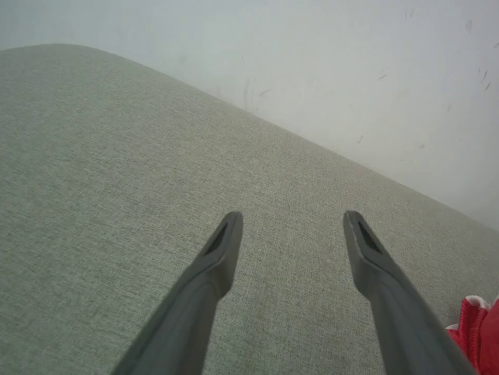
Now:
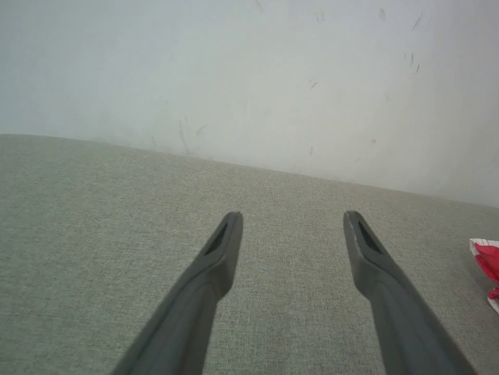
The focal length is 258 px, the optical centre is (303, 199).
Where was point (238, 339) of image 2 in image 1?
[275, 269]
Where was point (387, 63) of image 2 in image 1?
[459, 75]
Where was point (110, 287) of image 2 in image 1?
[179, 197]
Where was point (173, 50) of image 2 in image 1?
[262, 10]
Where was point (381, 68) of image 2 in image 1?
[451, 78]
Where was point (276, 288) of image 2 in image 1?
[313, 241]
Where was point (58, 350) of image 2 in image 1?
[133, 232]
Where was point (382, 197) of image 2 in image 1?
[417, 199]
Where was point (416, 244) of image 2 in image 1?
[439, 248]
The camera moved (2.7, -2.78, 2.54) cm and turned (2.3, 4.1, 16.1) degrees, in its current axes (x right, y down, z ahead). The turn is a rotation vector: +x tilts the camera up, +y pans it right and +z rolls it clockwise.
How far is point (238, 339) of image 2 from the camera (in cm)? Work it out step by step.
Same point in image 1: (275, 269)
Lens distortion: small
Without the rotation = (275, 269) rotated by (-2.3, -4.1, -16.1) degrees = (278, 288)
Disparity in y = 288 - 339 = -51 px
Pixels from centre = 288 - 199 = 89 px
Depth = (focal length · move down - pixels from centre · move ahead) / disparity = (258 · (-2.78) - 89 · 2.54) / (-51) = (-717.24 - 226.06) / (-51) = -943.3 / (-51) = 18.5 cm
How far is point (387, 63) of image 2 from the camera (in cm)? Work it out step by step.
Same point in image 1: (459, 75)
Lens distortion: small
Without the rotation = (459, 75) rotated by (-2.3, -4.1, -16.1) degrees = (396, 58)
Disparity in x = 396 - 387 = 9 px, too small to triangulate
Depth ≈ 46.2 cm
